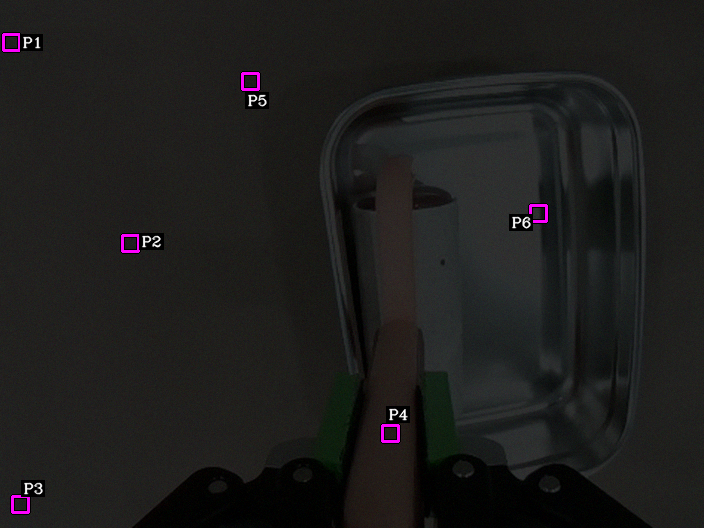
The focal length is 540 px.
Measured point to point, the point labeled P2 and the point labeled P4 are 18.0 cm apart.
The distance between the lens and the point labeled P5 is 23.2 cm.
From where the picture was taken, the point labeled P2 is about 24.9 cm away.
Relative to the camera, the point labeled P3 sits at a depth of 29.1 cm.
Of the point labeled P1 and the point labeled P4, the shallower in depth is the point labeled P4.
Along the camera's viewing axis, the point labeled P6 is 25.3 cm out.
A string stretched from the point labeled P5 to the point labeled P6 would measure 15.0 cm.
